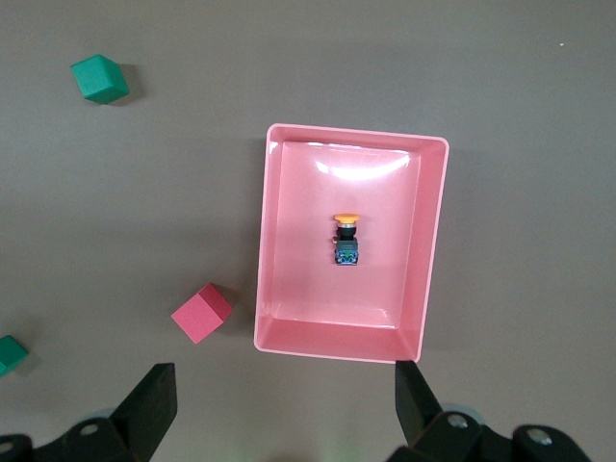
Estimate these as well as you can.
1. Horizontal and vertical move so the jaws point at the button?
Translate 6.8 cm right and 0.2 cm up.
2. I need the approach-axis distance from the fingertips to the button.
41.5 cm more.
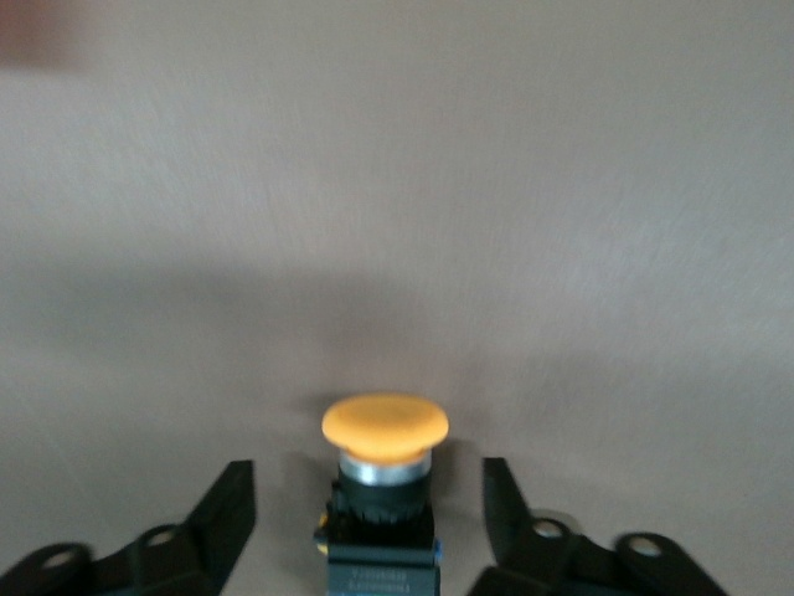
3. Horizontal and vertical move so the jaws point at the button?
Translate 0.6 cm right and 2.5 cm up.
